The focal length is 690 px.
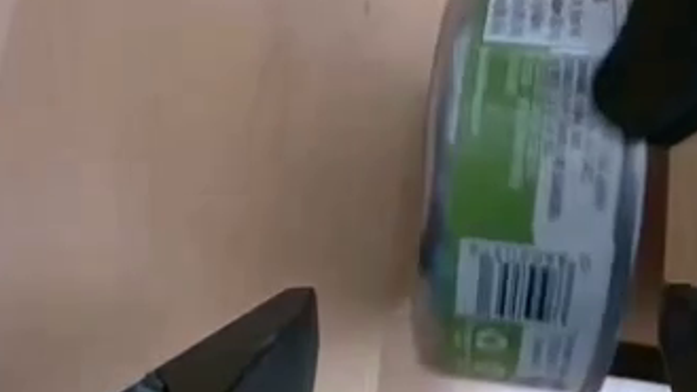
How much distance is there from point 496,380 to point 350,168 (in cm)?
6.0

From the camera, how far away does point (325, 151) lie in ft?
0.515

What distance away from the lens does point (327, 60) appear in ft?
0.517

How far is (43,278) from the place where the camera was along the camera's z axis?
114mm

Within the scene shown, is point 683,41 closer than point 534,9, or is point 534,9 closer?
point 683,41

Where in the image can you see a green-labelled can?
(530, 183)

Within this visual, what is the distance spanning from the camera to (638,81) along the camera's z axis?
3.98 inches

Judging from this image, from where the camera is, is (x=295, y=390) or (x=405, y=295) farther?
(x=405, y=295)

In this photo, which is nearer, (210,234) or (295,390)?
(295,390)

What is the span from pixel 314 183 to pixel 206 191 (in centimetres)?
2.7

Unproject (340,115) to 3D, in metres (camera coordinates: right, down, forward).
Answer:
(-0.002, -0.019, 0.160)

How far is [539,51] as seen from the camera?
11.4 cm

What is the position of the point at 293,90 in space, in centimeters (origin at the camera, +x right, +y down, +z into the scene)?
(-1.1, -2.3, 15.1)

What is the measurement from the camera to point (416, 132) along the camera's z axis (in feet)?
0.588

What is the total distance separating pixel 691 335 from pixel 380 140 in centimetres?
9.4

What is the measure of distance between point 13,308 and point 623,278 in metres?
0.097

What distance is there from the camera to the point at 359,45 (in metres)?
0.165

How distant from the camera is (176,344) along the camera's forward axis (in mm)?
130
